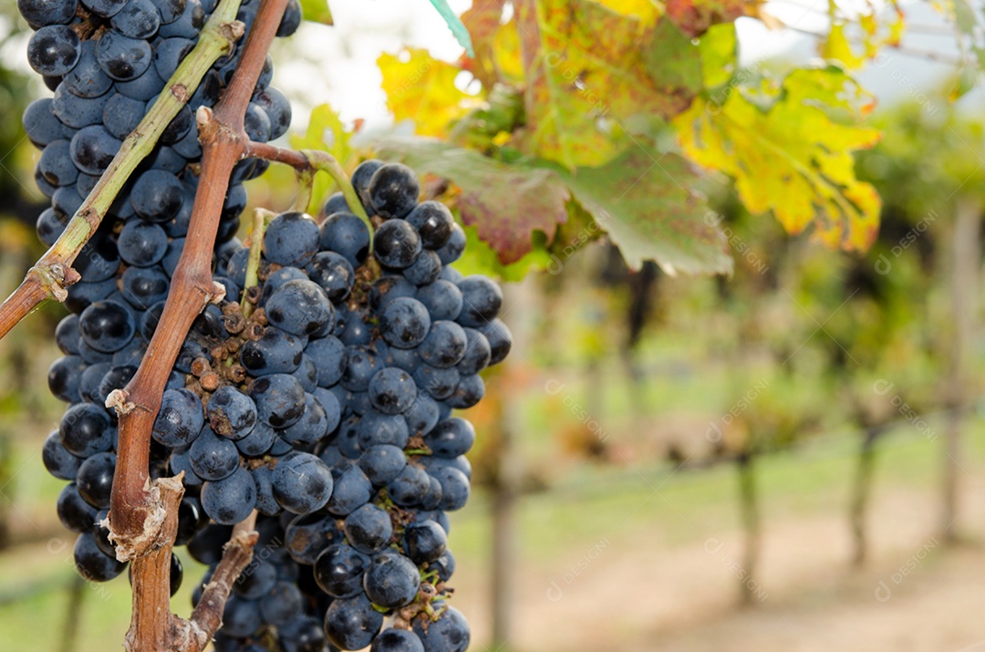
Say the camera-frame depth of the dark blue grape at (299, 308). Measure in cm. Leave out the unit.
26.5
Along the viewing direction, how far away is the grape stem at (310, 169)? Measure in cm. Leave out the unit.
28.2
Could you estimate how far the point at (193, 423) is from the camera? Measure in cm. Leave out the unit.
25.7
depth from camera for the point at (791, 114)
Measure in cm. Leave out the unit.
40.4
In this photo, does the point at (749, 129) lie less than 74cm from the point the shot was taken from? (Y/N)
Y
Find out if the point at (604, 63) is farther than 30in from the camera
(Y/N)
N
